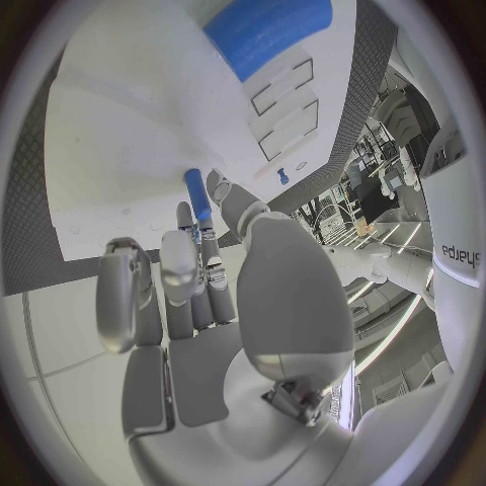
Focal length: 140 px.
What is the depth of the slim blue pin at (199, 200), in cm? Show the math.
Actual size ≈ 4.6 cm
Edge pixels: (190, 169), (205, 220)
Size in pixels = √((205 - 190)² + (220 - 169)²) = 53 px
Distance = focal length × actual size / size in pixels = 140 × 4.6 / 53 = 12.2 cm
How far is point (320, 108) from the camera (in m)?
0.113
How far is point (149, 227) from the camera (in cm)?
18.2
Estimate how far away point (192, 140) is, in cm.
10.2
